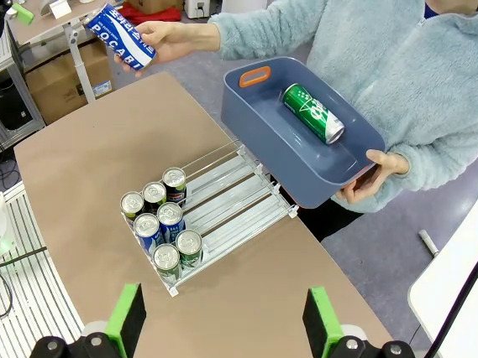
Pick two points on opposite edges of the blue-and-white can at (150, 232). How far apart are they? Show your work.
Physical size ≈ 4.9 cm
Edge pixels: (137, 237), (160, 230)
Size in the image = √((160 − 137)² + (237 − 230)²) = 24 px
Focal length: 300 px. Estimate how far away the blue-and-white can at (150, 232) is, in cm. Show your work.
Depth = focal length × physical size / size in the image = 300 × 4.9 / 24 = 61.2 cm
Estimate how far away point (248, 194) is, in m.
0.790
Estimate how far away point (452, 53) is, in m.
0.360
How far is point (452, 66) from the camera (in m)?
0.371
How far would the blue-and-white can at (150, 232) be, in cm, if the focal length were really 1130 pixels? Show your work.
Depth = focal length × physical size / size in the image = 1130 × 4.9 / 24 = 230.7 cm
